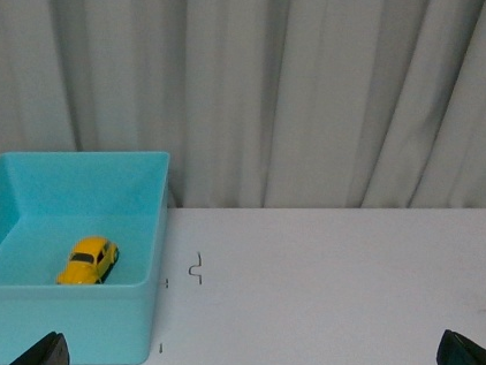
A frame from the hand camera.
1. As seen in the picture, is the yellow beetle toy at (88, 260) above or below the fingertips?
above
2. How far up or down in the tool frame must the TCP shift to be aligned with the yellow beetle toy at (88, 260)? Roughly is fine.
20 centimetres down
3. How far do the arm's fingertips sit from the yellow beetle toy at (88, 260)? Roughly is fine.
41 centimetres
